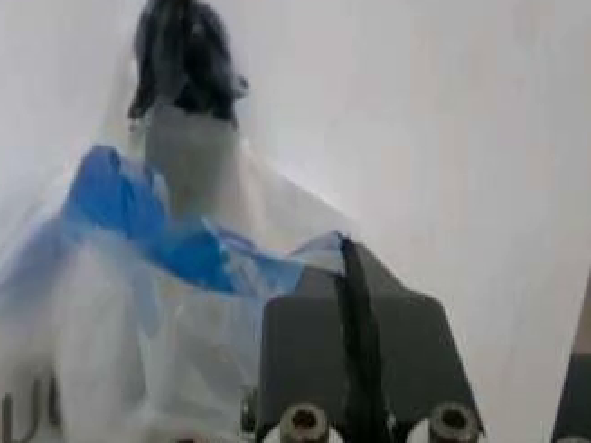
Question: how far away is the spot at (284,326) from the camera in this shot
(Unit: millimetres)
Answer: Maybe 108 millimetres.

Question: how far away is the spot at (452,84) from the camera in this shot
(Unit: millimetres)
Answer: Maybe 487 millimetres.

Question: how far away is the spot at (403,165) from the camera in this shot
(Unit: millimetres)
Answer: Maybe 478 millimetres.

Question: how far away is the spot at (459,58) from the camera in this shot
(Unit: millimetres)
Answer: Maybe 486 millimetres.

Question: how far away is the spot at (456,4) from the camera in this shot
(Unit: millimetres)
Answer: Maybe 470 millimetres.

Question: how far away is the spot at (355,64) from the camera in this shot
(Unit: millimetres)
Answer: Maybe 432 millimetres.

